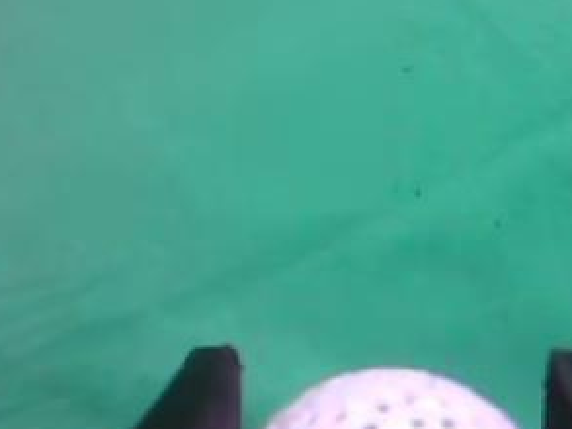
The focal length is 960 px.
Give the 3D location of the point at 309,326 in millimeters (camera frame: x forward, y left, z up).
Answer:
(228, -6, -26)

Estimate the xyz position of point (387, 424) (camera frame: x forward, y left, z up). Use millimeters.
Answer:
(99, -10, -21)

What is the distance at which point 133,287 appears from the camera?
0.23m

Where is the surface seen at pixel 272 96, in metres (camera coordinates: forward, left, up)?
(0.224, 0.003, 0.028)

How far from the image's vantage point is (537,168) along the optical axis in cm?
22.0

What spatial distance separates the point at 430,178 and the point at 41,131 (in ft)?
0.30

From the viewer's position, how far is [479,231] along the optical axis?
0.22m

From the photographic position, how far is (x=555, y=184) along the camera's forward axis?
220mm

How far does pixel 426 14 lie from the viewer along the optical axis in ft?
0.72

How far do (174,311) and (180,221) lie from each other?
0.84 inches

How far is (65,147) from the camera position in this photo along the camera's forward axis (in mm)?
230

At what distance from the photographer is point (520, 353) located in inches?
8.82

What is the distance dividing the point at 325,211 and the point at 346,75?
0.03 meters

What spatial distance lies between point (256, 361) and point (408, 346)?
1.42 inches

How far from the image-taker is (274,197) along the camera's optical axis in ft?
0.74

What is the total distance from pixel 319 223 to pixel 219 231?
0.02 meters

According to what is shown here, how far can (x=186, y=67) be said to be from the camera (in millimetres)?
225

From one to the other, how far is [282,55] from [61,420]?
0.330 feet
